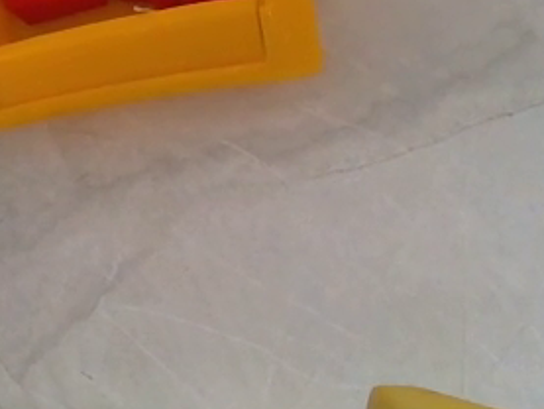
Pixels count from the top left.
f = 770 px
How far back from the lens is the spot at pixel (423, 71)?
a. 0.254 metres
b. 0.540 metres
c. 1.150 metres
a. 0.254 metres

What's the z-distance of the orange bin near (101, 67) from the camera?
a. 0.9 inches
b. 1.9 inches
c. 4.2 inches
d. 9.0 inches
d. 9.0 inches

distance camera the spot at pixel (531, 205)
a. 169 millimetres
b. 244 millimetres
b. 244 millimetres

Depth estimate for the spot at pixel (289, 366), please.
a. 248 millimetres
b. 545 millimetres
a. 248 millimetres

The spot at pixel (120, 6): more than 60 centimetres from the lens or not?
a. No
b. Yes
a. No

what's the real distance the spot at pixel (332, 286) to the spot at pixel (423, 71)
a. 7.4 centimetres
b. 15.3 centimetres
a. 7.4 centimetres

